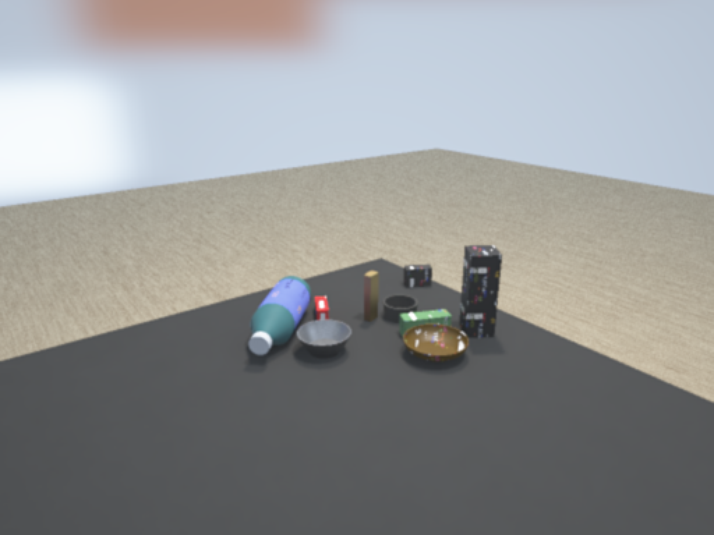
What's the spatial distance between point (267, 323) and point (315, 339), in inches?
3 inches
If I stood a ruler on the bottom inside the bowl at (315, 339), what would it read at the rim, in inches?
1 inch
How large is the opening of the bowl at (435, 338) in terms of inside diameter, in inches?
4 inches
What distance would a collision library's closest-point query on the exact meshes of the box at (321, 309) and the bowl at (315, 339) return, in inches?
2 inches
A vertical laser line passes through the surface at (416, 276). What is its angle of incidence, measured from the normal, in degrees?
89°
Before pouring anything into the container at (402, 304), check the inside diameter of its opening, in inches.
2 inches
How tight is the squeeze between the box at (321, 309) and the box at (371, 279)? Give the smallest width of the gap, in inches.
2 inches
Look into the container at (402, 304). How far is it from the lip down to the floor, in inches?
1 inch
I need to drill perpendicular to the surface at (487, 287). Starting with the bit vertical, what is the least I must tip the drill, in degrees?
90°
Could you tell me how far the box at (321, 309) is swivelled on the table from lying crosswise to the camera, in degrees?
82°
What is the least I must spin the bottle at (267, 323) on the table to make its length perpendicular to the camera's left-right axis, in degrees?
9°
